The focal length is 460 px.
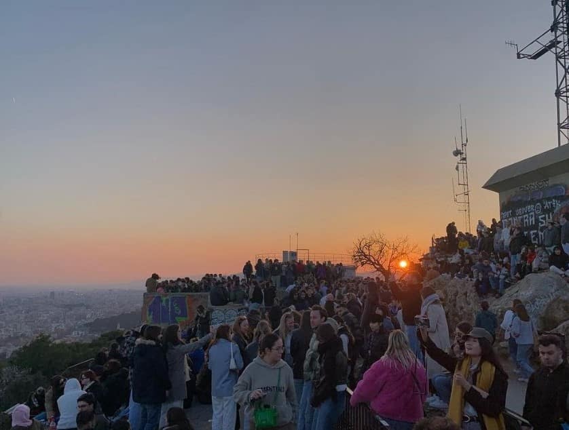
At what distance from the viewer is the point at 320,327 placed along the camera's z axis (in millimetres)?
5289

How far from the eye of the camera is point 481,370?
387 centimetres

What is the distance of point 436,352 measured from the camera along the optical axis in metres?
4.41

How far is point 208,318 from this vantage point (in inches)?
592

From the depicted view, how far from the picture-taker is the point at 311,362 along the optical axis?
18.0ft

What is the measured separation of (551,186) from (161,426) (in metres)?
17.9

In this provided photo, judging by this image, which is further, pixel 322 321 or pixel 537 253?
pixel 537 253

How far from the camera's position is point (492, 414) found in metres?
3.71

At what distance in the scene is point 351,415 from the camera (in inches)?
220

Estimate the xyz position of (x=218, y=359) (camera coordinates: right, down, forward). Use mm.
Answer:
(-903, 1987, 6355)

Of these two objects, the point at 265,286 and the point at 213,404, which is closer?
the point at 213,404

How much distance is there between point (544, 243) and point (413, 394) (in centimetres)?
1515

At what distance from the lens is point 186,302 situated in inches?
944

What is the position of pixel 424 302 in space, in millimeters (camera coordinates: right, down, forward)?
(2117, 1324, 7000)

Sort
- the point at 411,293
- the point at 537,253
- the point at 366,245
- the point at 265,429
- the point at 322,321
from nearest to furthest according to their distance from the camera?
the point at 265,429
the point at 322,321
the point at 411,293
the point at 537,253
the point at 366,245

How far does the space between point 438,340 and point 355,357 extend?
6.34 ft

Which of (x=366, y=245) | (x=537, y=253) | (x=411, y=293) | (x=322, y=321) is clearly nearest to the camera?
(x=322, y=321)

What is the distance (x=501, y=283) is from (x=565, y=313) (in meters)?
3.13

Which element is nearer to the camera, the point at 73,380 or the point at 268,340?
the point at 268,340

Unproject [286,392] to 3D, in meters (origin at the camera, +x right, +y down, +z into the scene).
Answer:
(0.02, 1.82, 4.74)

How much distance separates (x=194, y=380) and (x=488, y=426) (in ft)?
21.7

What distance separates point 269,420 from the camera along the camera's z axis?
14.5ft

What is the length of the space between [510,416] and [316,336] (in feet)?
7.10
